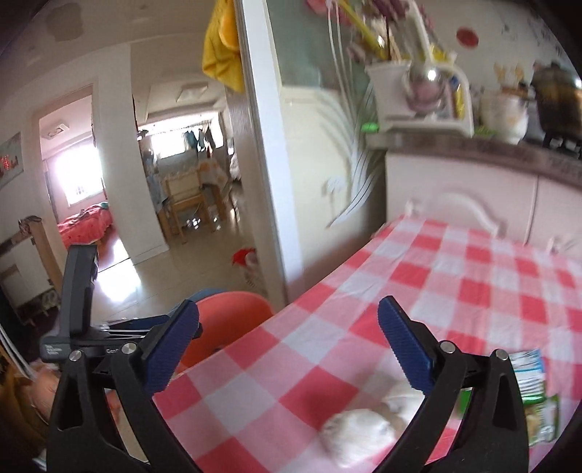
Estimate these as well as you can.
Report the depth value at point (x=287, y=228).
Options: 0.453 metres | 0.307 metres | 0.141 metres | 0.208 metres
Answer:
0.453 metres
How far apart, point to point, are point (x=303, y=60) and point (x=287, y=228)?
Options: 0.408 metres | 0.271 metres | 0.614 metres | 0.925 metres
Answer:
0.408 metres
As seen in the photo, which lies farther from the camera: point (x=150, y=175) or point (x=447, y=78)?
Options: point (x=150, y=175) | point (x=447, y=78)
Answer:
point (x=150, y=175)
Please identify which of point (x=319, y=328) and point (x=140, y=104) is nearest the camera.
Options: point (x=140, y=104) | point (x=319, y=328)
Answer:
point (x=319, y=328)
What's the distance between point (x=150, y=175) and point (x=140, y=104)?
Options: 2.488 metres | 1.284 metres
Answer:
2.488 metres
Does point (x=458, y=174) sit beyond the 0.59 metres mark from the camera?
Options: Yes | No
Answer:
No
Depth reading at point (x=303, y=60)?
Options: 0.252 metres | 0.408 metres
Answer:
0.408 metres
I need the actual distance from point (x=319, y=328) to point (x=447, y=78), not the on-screen one.
Options: 0.384 metres | 0.549 metres | 1.122 metres | 0.785 metres
Answer:
0.549 metres
